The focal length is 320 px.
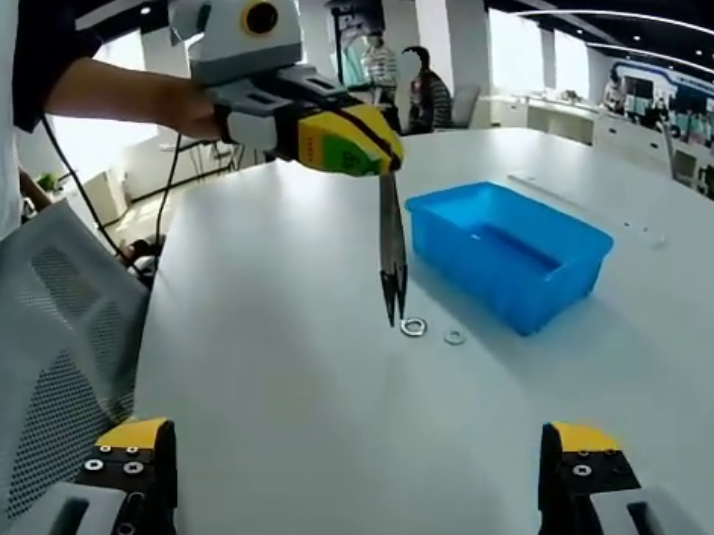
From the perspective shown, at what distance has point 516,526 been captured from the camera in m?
0.10

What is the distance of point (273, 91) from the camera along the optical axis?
18.9 centimetres

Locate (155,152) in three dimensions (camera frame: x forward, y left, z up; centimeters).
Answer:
(354.7, 273.5, 160.1)

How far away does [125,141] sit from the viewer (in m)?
3.27

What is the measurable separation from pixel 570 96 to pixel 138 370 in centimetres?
594.8

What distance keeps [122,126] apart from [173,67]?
1.04 m

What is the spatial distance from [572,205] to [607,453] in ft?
1.44

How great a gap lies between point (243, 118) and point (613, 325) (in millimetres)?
302

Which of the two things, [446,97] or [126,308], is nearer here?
[126,308]

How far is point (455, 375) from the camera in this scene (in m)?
0.19

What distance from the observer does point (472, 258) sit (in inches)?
9.29

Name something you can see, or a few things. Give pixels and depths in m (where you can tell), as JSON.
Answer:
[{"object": "container", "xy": [510, 255]}, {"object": "tweezers", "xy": [394, 255], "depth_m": 0.178}]

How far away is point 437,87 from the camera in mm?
1997

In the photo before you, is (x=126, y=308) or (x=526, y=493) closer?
(x=526, y=493)

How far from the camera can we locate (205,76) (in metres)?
0.16

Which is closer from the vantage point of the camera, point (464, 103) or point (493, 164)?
point (493, 164)

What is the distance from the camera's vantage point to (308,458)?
0.15 metres

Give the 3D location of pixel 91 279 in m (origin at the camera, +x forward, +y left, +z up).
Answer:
(0.237, 0.262, -0.008)
